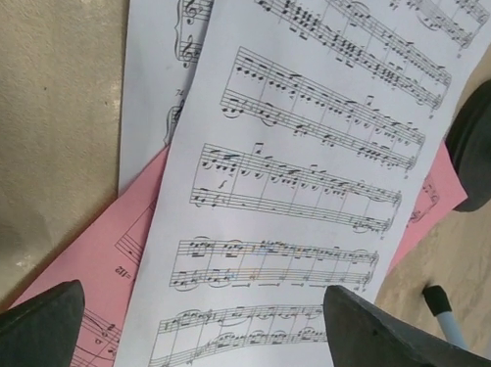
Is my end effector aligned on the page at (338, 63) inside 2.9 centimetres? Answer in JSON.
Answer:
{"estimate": false}
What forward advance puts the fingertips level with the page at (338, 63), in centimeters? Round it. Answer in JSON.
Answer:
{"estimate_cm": 12}
